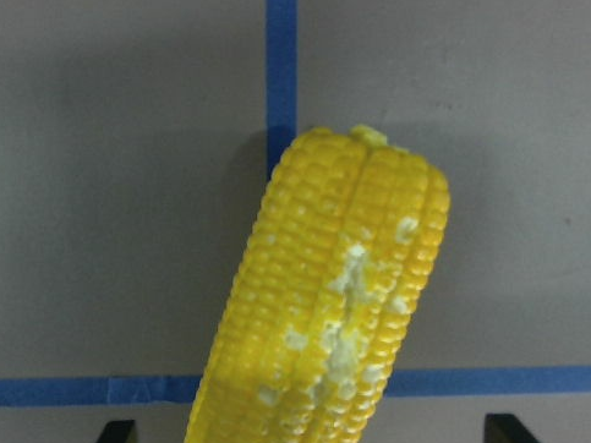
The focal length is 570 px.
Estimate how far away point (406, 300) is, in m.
0.151
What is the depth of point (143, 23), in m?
0.183
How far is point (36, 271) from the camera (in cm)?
19.1
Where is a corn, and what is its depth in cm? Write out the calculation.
Pixel: (341, 249)
Endpoints: (226, 307), (390, 366)
Span in the image = √((390 − 226)² + (366 − 307)²) = 174 px
Actual span ≈ 4.8 cm
Depth = focal length × actual span / span in the image = 570 × 4.8 / 174 = 15.7 cm
